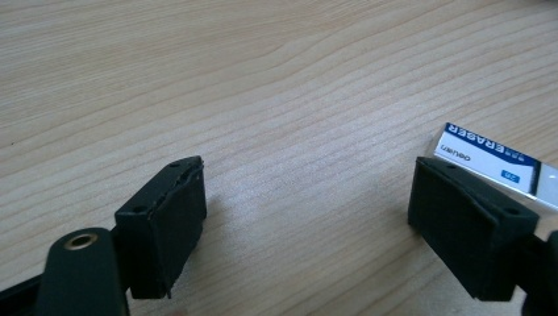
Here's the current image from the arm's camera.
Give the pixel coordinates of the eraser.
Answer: x=494, y=158
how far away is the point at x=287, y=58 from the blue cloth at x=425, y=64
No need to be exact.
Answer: Can't see any blue cloth
